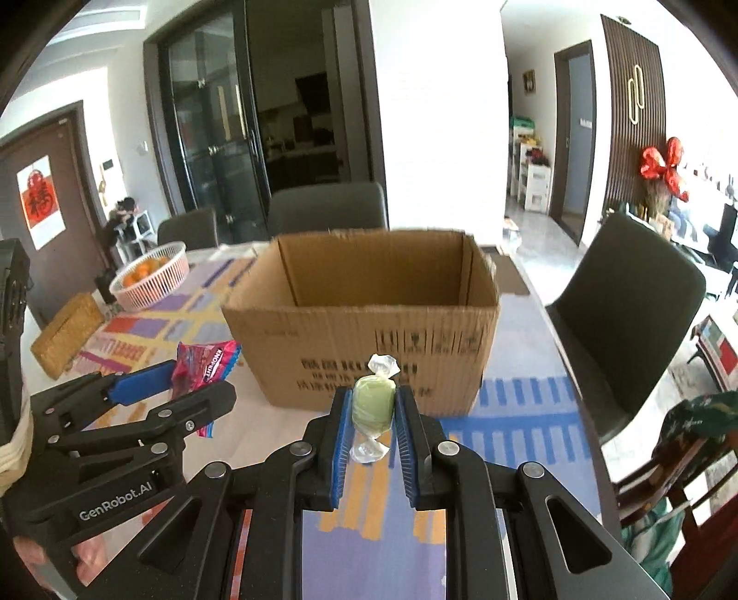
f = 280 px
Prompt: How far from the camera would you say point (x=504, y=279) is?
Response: 19.5 inches.

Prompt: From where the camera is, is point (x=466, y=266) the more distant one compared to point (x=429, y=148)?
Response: No.

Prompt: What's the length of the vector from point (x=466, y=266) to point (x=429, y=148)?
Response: 44.4 inches.

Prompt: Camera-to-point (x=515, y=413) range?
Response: 11.1 inches.

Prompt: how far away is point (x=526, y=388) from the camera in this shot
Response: 12.0 inches.

